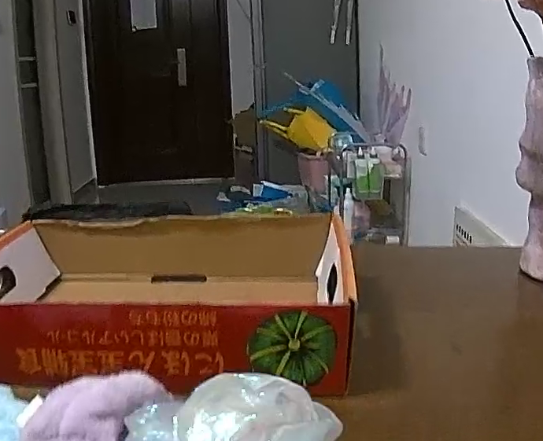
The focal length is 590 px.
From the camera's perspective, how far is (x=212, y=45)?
4716mm

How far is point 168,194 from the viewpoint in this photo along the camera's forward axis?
464.5 centimetres

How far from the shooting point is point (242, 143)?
468.6 cm

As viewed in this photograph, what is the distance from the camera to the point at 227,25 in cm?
468.1

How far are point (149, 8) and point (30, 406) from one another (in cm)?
477.0

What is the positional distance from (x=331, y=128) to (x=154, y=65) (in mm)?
2567

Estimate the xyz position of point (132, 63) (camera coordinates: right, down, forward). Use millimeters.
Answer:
(-1130, -1347, 4715)

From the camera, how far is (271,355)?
37.6 cm

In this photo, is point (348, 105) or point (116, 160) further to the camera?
point (116, 160)

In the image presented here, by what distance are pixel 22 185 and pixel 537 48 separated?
315.7 centimetres

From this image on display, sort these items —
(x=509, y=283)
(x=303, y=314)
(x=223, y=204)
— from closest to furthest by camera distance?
(x=303, y=314) → (x=509, y=283) → (x=223, y=204)

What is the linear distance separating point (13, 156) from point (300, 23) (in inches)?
72.33

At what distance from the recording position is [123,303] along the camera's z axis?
0.372 meters

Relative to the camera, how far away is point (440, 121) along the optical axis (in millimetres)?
1757

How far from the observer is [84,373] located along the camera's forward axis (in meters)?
0.390

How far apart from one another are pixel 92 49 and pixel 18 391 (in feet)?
15.544

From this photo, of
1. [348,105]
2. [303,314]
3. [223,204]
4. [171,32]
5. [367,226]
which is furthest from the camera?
[171,32]

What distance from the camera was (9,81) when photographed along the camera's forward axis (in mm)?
3205

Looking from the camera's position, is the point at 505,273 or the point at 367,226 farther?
the point at 367,226

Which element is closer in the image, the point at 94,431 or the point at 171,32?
the point at 94,431

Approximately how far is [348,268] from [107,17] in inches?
186.34

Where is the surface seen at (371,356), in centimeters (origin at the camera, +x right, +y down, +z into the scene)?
(7.9, 10.4, 44.3)

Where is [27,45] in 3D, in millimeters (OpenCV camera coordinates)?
(-1631, -1265, 3680)
